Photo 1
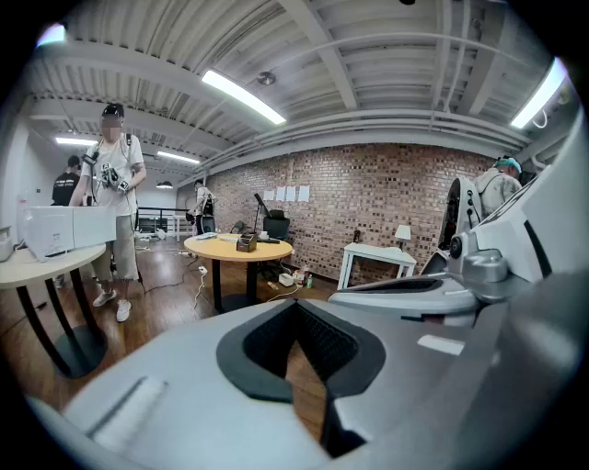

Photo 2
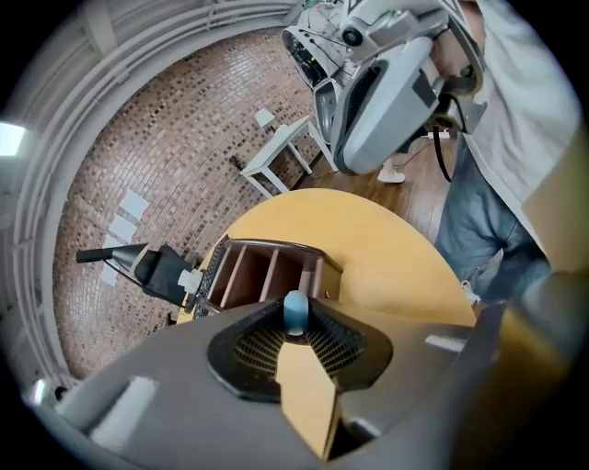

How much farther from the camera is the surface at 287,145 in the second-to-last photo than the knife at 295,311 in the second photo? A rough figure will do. 2.6 m
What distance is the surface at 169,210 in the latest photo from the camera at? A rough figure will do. 1.2 m
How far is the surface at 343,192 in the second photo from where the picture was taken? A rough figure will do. 0.3 m
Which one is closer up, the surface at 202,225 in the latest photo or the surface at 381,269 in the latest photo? The surface at 381,269 in the latest photo
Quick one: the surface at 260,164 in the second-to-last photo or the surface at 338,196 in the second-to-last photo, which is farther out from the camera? The surface at 260,164 in the second-to-last photo
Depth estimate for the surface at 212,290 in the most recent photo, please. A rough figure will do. 0.2 m
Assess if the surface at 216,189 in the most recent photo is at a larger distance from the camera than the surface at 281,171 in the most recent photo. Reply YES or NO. NO
